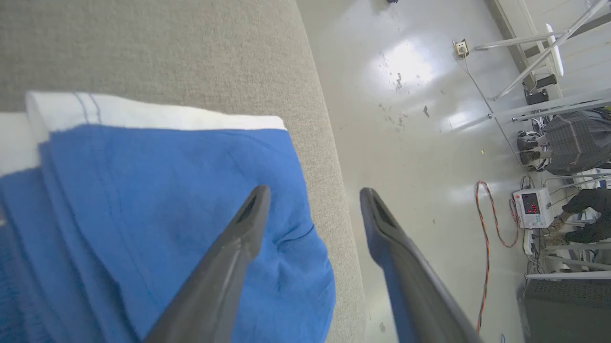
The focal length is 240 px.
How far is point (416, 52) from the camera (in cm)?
133.2
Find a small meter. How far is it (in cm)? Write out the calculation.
Pixel: (533, 200)
Opposite edges: (530, 188), (536, 227)
Apparent size = √((536 - 530)² + (227 - 188)²) = 39 px
Physical size ≈ 32.9 cm
Distance = focal length · physical size / apparent size = 240 · 32.9 / 39 = 202.5 cm
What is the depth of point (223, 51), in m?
0.184
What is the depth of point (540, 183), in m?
2.192
